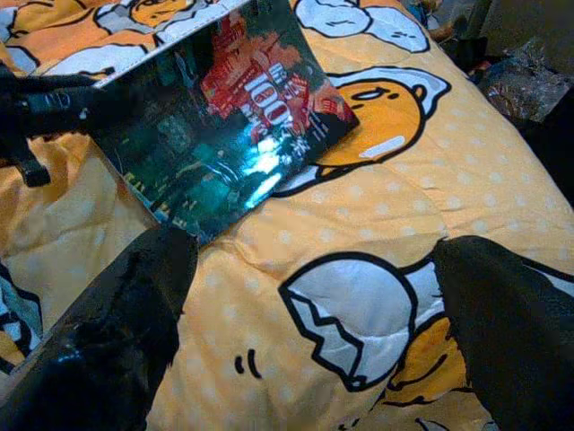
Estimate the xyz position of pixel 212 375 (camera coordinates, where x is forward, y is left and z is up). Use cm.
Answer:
(25.5, 5.5, -11.3)

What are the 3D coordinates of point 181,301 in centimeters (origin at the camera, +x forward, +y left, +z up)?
(8.7, 2.6, -2.1)

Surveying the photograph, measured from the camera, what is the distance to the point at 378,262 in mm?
268

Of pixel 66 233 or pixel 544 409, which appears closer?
pixel 544 409

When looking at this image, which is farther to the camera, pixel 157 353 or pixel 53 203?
pixel 53 203

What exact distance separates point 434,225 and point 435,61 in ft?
0.800

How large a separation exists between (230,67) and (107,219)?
5.98 inches

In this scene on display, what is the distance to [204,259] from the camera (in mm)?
267

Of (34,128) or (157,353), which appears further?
(34,128)

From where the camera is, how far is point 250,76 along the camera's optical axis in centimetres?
30.3

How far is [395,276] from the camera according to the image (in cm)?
26.8

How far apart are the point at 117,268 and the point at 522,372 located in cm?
8.1

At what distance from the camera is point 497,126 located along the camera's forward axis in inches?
13.91

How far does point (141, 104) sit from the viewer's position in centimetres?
26.0

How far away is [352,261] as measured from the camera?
0.873ft

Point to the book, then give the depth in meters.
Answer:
[225, 118], 0.295 meters

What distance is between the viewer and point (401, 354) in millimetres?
277
